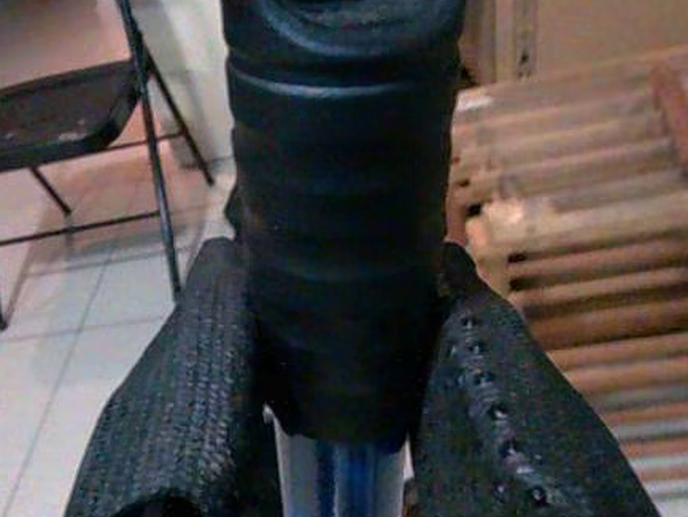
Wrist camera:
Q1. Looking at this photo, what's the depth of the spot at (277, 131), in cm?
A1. Somewhere near 6.1 cm.

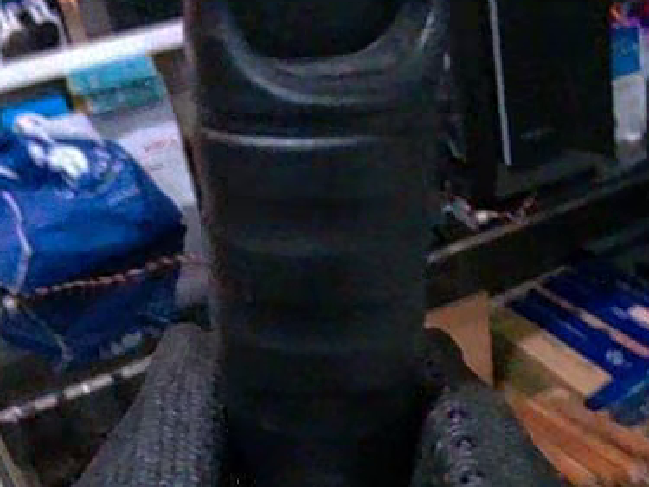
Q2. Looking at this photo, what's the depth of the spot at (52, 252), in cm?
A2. Somewhere near 95.1 cm.

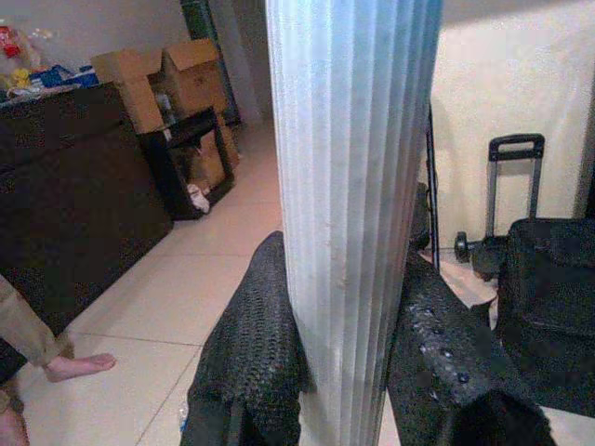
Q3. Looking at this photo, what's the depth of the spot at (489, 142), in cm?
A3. Somewhere near 111.9 cm.

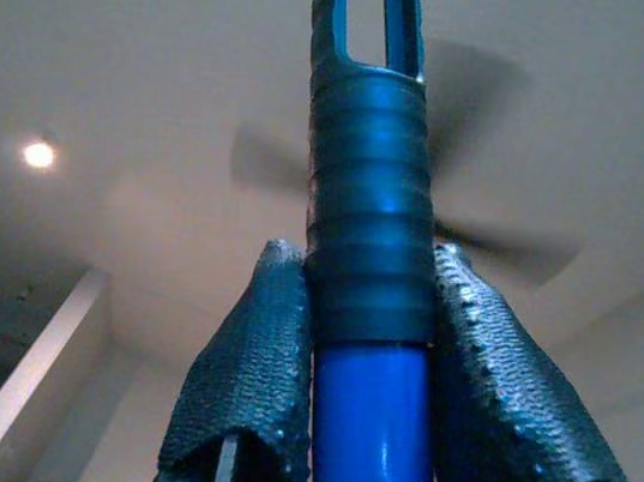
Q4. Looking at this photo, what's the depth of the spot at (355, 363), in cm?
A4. Somewhere near 7.5 cm.

